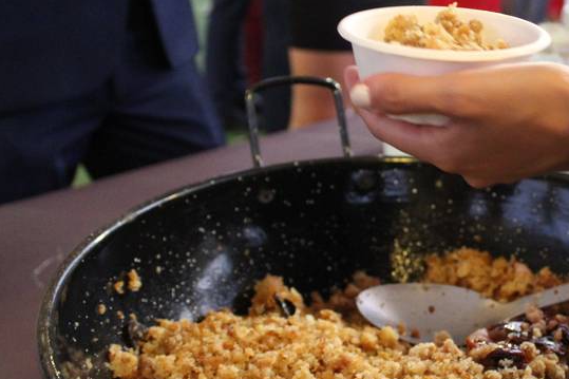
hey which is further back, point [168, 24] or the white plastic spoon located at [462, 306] point [168, 24]
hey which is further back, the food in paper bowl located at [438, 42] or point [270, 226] point [270, 226]
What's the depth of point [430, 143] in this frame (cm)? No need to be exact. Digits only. 62
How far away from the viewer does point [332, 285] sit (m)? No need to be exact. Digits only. 0.86
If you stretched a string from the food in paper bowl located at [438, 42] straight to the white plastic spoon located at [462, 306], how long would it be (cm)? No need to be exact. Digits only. 25
